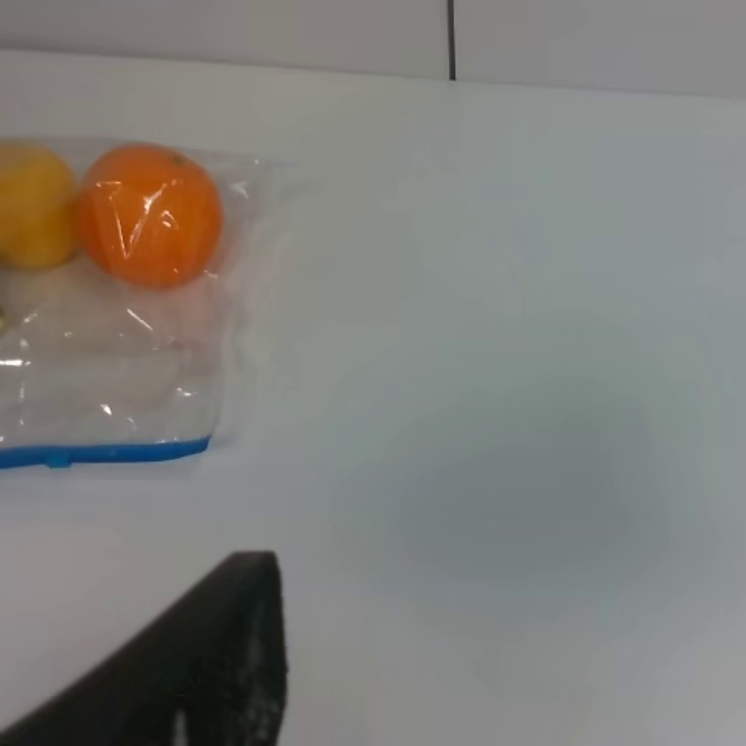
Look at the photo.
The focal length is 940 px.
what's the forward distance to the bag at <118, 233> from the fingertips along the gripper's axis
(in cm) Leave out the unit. 38.3
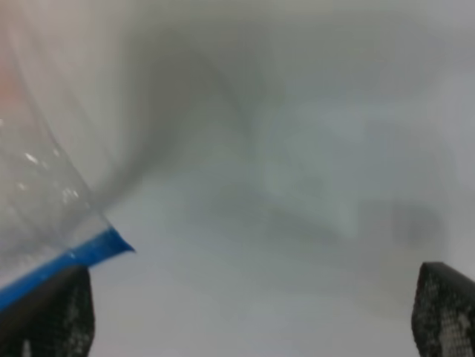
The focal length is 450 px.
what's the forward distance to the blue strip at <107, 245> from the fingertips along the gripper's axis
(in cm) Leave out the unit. 5.1
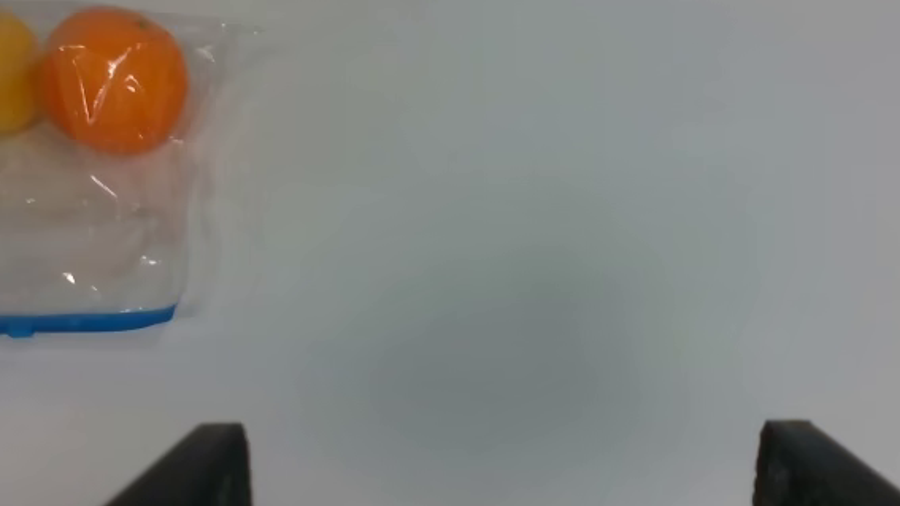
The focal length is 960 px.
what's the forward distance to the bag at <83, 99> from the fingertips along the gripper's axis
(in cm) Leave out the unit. 38.3
